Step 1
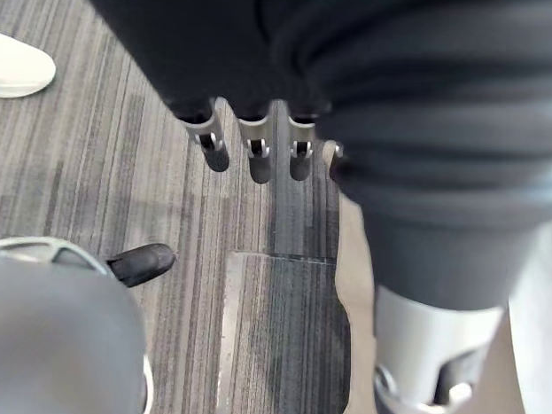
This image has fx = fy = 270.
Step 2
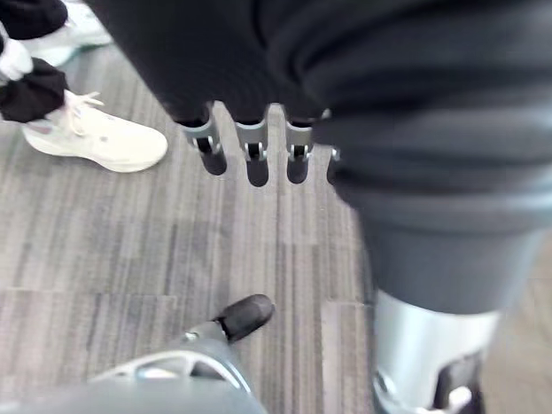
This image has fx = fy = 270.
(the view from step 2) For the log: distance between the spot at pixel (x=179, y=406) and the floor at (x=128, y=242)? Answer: 48.1 centimeters
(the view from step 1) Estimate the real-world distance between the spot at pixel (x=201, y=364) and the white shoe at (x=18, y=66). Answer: 70.9 centimeters
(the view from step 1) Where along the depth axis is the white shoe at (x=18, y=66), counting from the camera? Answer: 56.1 centimeters
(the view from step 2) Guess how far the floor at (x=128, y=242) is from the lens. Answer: 55.7 centimeters
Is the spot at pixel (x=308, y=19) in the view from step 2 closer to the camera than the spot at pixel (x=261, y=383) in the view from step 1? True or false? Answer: true
